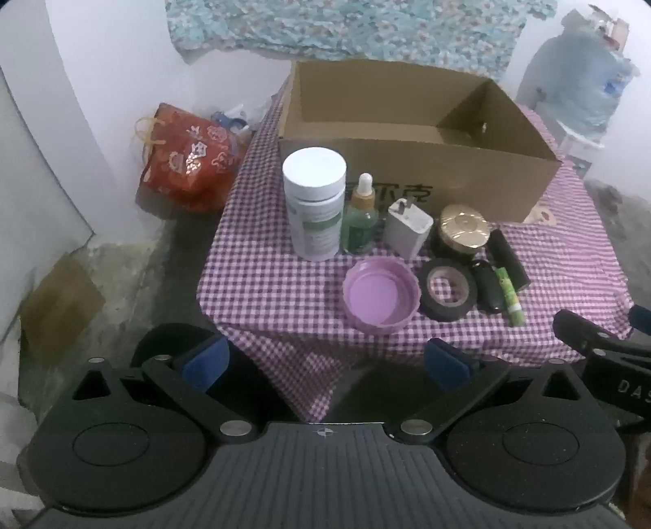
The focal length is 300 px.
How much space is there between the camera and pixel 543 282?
28.8 centimetres

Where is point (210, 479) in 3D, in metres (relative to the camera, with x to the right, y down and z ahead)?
(-0.021, 0.038, 0.043)

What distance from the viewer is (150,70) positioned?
0.67 metres

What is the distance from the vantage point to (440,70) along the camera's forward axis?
356 mm

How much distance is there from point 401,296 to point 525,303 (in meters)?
0.14

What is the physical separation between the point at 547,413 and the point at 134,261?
1047 millimetres

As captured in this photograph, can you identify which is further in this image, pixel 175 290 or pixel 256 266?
pixel 175 290

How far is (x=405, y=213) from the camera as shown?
0.912 feet

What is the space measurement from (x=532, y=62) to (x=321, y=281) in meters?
1.21

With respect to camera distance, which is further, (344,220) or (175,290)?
(175,290)

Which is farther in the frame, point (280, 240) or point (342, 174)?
point (280, 240)

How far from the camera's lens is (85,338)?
707 millimetres

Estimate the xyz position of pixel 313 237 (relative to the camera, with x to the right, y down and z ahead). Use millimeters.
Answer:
(-13, -30, 271)

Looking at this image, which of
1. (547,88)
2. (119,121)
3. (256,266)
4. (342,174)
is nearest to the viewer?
(342,174)

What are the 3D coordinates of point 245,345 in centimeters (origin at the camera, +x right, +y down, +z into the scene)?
(-8.0, 7.1, 28.3)

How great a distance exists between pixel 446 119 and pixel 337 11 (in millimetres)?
680

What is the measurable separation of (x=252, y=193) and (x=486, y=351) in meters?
0.31

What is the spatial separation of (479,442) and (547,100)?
1.36 meters

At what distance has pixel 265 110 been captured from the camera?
1.01m

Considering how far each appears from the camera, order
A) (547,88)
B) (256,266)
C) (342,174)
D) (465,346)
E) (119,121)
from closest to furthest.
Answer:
(342,174)
(465,346)
(256,266)
(119,121)
(547,88)

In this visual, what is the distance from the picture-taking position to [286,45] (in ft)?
2.75

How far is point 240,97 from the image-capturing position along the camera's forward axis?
101.8 cm

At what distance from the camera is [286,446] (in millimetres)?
54
